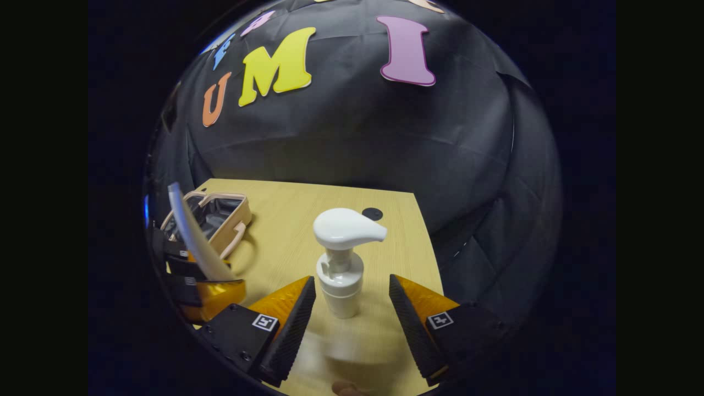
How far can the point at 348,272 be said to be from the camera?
0.469 ft

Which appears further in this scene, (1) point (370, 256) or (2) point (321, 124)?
(2) point (321, 124)

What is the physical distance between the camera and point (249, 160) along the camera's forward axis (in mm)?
617

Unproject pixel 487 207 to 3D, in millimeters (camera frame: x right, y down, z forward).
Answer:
(552, 25, 559)

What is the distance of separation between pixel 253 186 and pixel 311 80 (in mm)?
492

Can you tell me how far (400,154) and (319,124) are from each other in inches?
10.58

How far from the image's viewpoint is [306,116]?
46.2 cm

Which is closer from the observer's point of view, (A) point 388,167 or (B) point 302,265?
(B) point 302,265

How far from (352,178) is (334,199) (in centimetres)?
11.9

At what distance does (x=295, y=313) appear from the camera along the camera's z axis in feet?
0.266

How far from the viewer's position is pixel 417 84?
13.59 inches

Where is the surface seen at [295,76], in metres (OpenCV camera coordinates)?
(-0.180, -0.441, 0.382)

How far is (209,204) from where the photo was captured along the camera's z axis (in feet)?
1.335

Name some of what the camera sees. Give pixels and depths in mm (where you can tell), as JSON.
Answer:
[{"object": "table", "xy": [308, 220], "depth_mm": 434}, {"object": "tube", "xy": [192, 236]}, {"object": "open suitcase", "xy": [220, 217], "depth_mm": 409}, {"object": "bottle", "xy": [341, 259], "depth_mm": 129}]

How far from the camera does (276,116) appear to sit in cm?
47.4

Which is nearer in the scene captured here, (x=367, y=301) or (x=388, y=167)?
(x=367, y=301)

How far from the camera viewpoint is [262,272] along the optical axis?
0.287m

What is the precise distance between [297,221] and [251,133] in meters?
0.441
